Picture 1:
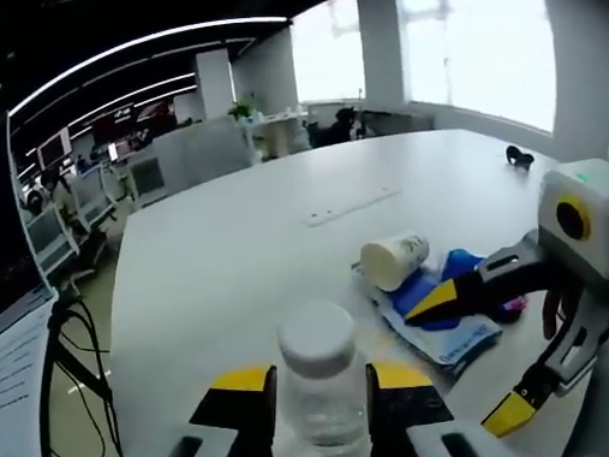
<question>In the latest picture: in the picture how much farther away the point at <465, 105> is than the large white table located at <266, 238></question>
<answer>147.9 cm.</answer>
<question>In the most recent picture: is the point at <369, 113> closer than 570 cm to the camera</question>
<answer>Yep.</answer>
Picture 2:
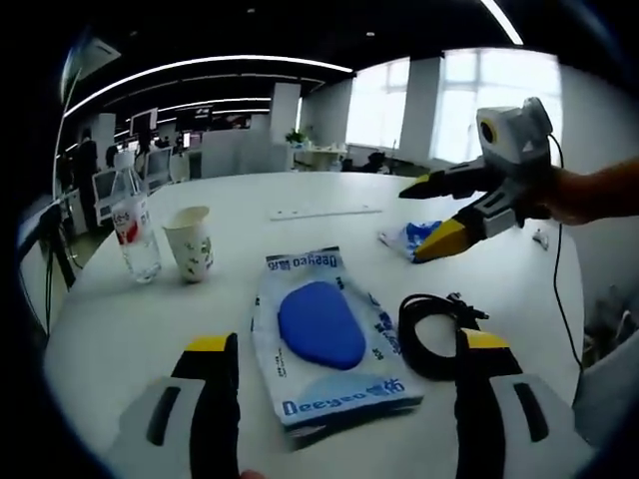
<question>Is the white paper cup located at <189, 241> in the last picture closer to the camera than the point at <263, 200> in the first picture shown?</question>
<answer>Yep.</answer>
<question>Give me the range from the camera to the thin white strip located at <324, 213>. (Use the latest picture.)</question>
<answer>48.6 cm.</answer>
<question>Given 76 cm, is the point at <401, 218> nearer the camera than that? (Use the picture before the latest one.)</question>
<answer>Yep.</answer>
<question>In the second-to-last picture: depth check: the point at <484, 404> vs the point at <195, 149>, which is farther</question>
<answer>The point at <195, 149>.</answer>
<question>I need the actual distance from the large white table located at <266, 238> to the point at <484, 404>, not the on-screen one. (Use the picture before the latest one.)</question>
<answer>45.8 cm.</answer>
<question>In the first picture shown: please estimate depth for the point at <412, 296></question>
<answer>30.3 cm.</answer>
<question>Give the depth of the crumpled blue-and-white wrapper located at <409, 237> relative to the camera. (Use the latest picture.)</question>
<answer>35.2 cm.</answer>
